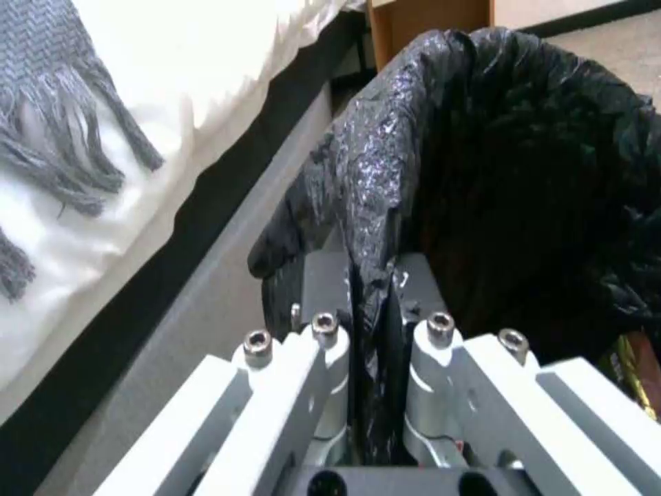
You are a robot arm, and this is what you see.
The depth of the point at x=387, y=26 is 1.30 m.
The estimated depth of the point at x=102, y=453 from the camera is 0.38 m.
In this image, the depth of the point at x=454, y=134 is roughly 0.16 m.
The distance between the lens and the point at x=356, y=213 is 0.11 m.
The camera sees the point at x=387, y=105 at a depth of 0.12 m.
